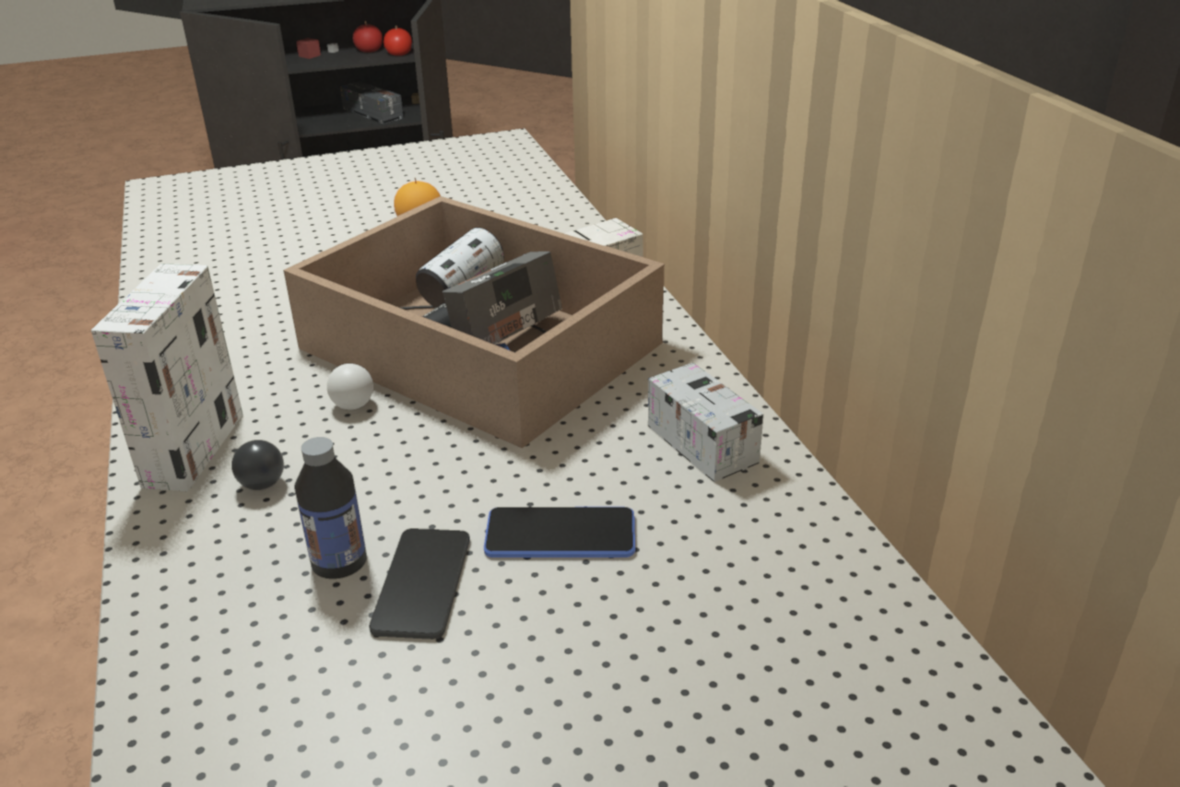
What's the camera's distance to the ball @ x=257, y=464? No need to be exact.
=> Roughly 116 cm.
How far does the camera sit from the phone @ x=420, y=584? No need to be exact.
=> Roughly 105 cm.
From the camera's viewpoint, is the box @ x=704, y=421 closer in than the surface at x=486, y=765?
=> No
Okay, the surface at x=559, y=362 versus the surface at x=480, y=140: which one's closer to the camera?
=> That would be the surface at x=559, y=362.
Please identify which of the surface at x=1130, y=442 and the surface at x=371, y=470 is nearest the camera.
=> Looks like the surface at x=1130, y=442.
